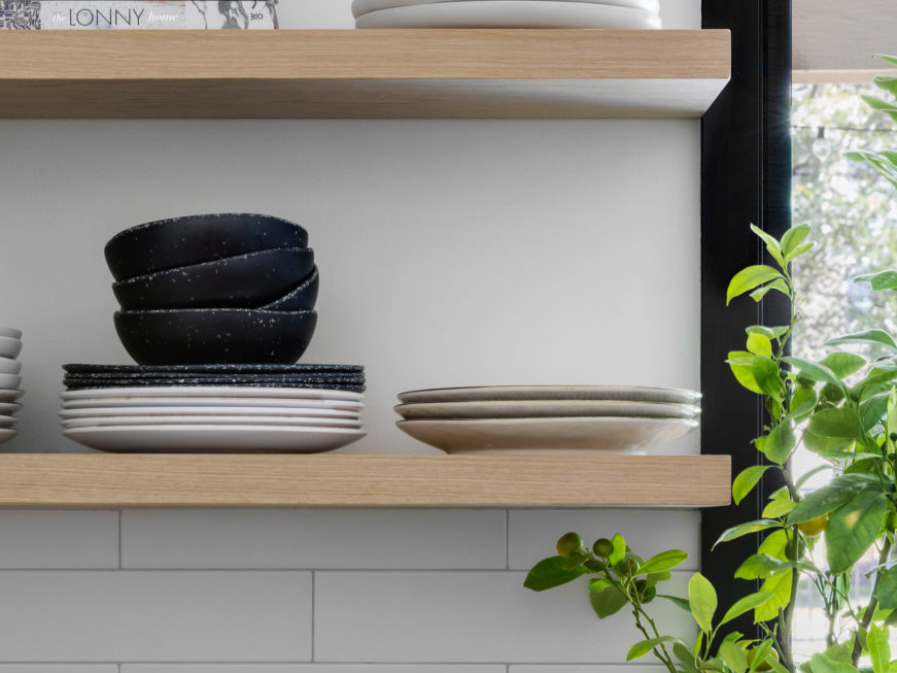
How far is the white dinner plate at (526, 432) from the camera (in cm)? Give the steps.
Edges: (407, 434), (687, 430)
True span ~ 25.4 cm
Span in the image = sqrt((687 - 407)**2 + (434 - 430)**2) = 280 px
Focal length ~ 1870 px
Depth = focal length * true span / span in the image = 1870 * 25.4 / 280 = 169.6 cm
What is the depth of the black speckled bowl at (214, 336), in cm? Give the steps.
Edges: (117, 334), (315, 330)
True span ~ 18.1 cm
Span in the image = sqrt((315 - 117)**2 + (334 - 330)**2) = 198 px
Depth = focal length * true span / span in the image = 1870 * 18.1 / 198 = 170.9 cm
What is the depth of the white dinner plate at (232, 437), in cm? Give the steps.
Edges: (70, 439), (357, 440)
True span ~ 26.0 cm
Span in the image = sqrt((357 - 70)**2 + (440 - 439)**2) = 287 px
Depth = focal length * true span / span in the image = 1870 * 26.0 / 287 = 169.4 cm
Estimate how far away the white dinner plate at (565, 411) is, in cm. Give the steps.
Edges: (397, 411), (699, 411)
True span ~ 27.2 cm
Span in the image = 699 - 397 = 302 px
Depth = focal length * true span / span in the image = 1870 * 27.2 / 302 = 168.4 cm
